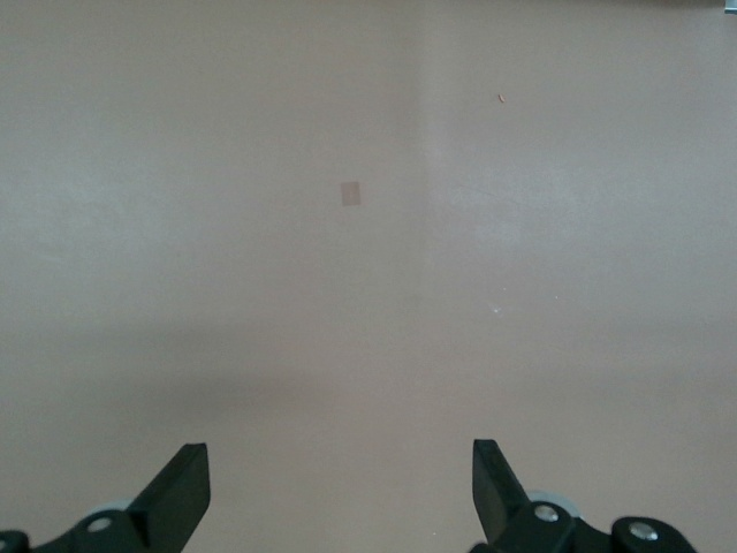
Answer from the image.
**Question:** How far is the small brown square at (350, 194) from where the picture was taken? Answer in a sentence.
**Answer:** It's roughly 57.4 cm from the lens.

